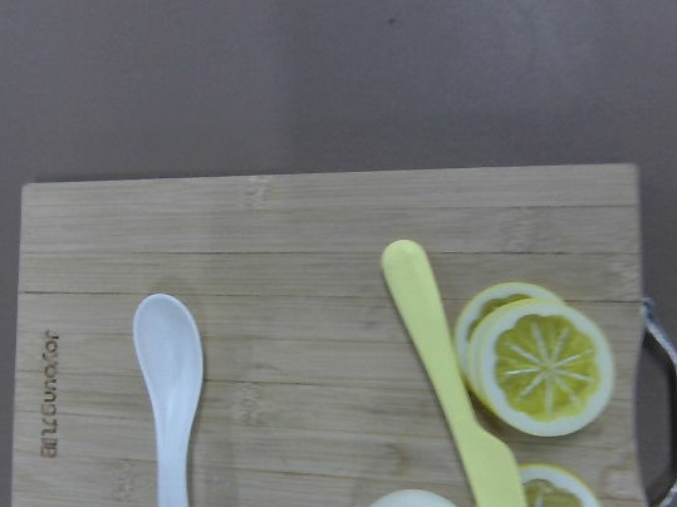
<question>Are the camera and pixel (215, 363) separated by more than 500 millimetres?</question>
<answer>no</answer>
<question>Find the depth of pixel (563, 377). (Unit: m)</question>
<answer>0.256 metres</answer>
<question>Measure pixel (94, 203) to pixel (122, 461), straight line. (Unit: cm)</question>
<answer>14.6 centimetres</answer>
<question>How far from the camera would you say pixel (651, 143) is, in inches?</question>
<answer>11.2 inches</answer>
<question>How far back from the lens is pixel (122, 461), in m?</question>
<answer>0.319 metres</answer>
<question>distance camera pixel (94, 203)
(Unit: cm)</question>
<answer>33.5 centimetres</answer>
